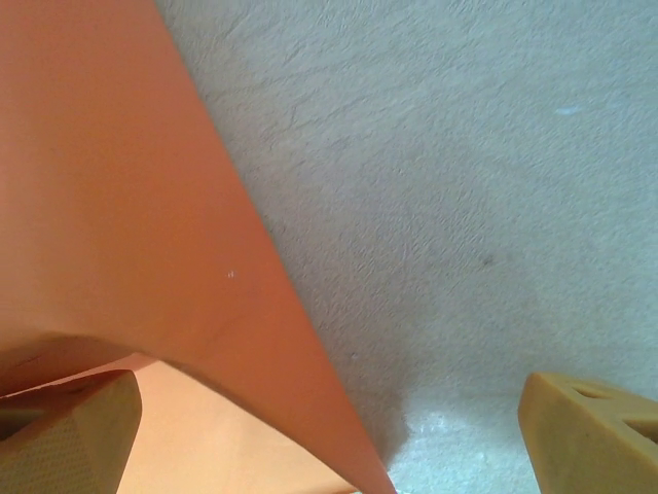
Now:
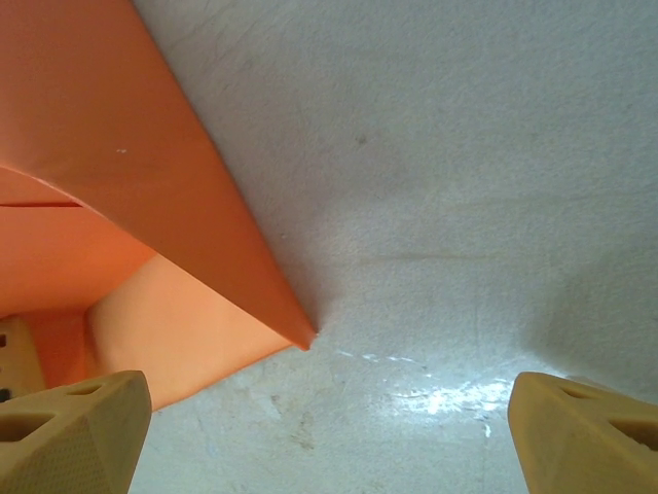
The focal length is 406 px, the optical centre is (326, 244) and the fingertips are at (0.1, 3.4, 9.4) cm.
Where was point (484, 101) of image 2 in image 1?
[640, 246]
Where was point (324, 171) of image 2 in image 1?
[429, 287]
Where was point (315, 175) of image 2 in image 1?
[416, 290]
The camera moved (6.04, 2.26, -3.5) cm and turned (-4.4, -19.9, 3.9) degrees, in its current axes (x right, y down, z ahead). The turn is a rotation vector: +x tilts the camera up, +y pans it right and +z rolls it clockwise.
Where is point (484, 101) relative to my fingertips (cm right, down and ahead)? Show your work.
In image 1: (640, 246)
Lens distortion: small
With the camera's turn undone = (640, 246) rotated by (4.4, 19.9, -3.9) degrees = (967, 170)
Disparity in x = 967 − 484 = 483 px
Pixels from centre = 967 − 326 = 641 px
Depth = (focal length × move right − pixels from centre × move ahead) ÷ disparity = (406 × 6.04 − 641 × (-3.5)) ÷ 483 = (2452.24 − (-2243.5)) ÷ 483 = 4695.74 ÷ 483 = 9.7 cm
Right of the camera = (x − centre x) × depth ÷ focal length = (484 − 326) × 9.7 ÷ 406 = 3.8 cm
Down from the camera = (y − centre y) × depth ÷ focal length = (101 − 244) × 9.7 ÷ 406 = -3.4 cm
From the fingertips = (right, down, depth) − fingertips = (3.8, -3.4, 9.7) − (0.1, 3.4, 9.4) = (3.7, -6.8, 0.3) cm
Would closing now pinch that exact spot? no
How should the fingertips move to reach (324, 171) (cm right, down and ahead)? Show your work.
In image 1: (429, 287)
Lens distortion: small
With the camera's turn undone = (429, 287) rotated by (4.4, 19.9, -3.9) degrees = (602, 246)
Disparity in x = 602 − 324 = 278 px
Pixels from centre = 602 − 326 = 276 px
Depth = (focal length × move right − pixels from centre × move ahead) ÷ disparity = (406 × 6.04 − 276 × (-3.5)) ÷ 278 = (2452.24 − (-966)) ÷ 278 = 3418.24 ÷ 278 = 12.3 cm
Right of the camera = (x − centre x) × depth ÷ focal length = (324 − 326) × 12.3 ÷ 406 = -0.1 cm
Down from the camera = (y − centre y) × depth ÷ focal length = (171 − 244) × 12.3 ÷ 406 = -2.2 cm
From the fingertips = (right, down, depth) − fingertips = (-0.1, -2.2, 12.3) − (0.1, 3.4, 9.4) = (-0.2, -5.6, 2.9) cm
Would closing now pinch that exact spot? no
